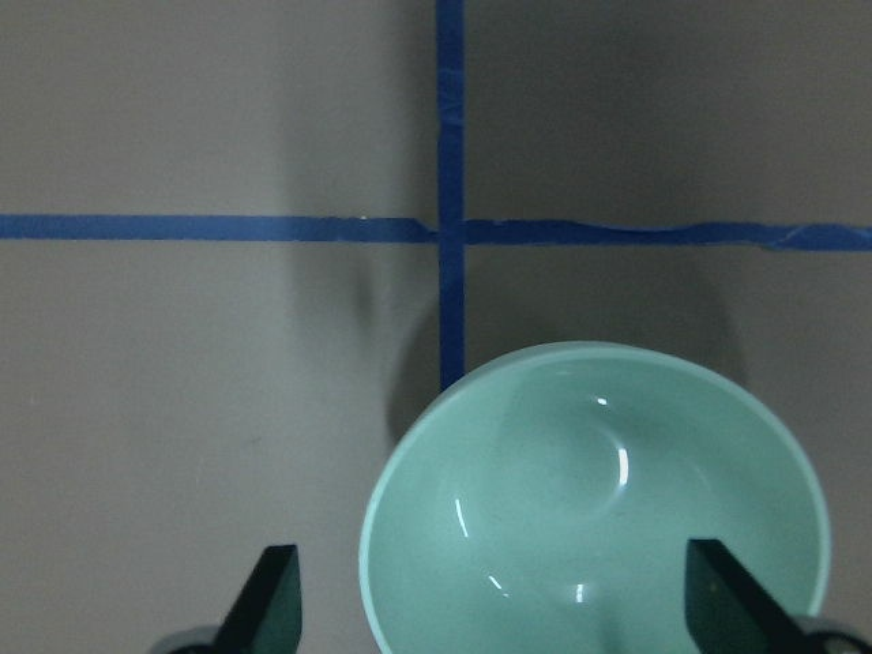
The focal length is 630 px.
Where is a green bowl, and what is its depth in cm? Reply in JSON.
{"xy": [537, 507], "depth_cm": 25.7}
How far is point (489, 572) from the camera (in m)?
0.252
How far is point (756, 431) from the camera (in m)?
0.198
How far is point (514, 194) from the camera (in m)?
0.241
